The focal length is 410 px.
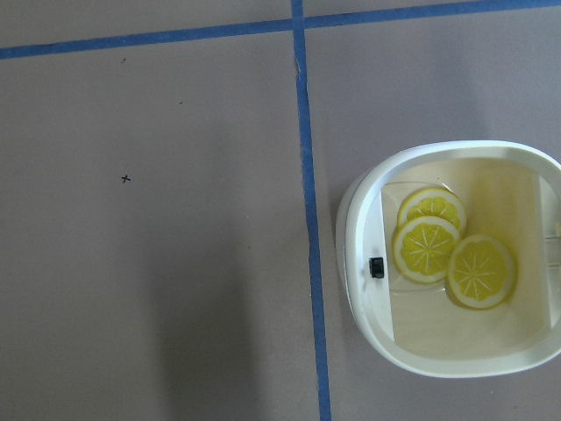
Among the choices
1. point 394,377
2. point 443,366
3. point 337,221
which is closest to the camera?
point 443,366

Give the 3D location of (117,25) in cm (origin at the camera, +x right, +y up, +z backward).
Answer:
(-14.9, 16.6, -36.6)

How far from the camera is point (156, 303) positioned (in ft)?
1.227

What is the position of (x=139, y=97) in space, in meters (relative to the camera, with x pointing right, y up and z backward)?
(-0.129, 0.101, -0.367)

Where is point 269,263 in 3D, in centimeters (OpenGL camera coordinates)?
(-1.1, -4.9, -36.8)

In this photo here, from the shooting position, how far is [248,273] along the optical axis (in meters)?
0.369

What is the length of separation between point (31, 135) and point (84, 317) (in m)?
0.175

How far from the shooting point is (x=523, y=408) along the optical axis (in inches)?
14.25

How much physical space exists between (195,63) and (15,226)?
0.740ft

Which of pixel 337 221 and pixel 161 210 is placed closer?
pixel 337 221

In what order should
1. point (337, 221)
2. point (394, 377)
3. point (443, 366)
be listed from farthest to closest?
point (394, 377)
point (337, 221)
point (443, 366)

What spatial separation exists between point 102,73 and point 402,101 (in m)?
0.271

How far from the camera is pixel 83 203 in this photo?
1.225ft

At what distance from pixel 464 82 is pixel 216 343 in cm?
32.2

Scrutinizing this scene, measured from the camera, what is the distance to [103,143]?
370mm

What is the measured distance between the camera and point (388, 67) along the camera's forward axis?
0.357 m

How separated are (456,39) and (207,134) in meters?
0.235

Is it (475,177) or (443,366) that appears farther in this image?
(475,177)

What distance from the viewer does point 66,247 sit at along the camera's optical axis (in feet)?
1.232

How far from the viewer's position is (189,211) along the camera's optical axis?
0.369 metres

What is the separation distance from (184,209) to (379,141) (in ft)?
0.611

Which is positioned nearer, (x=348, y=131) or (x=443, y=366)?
(x=443, y=366)

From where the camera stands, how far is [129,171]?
370mm
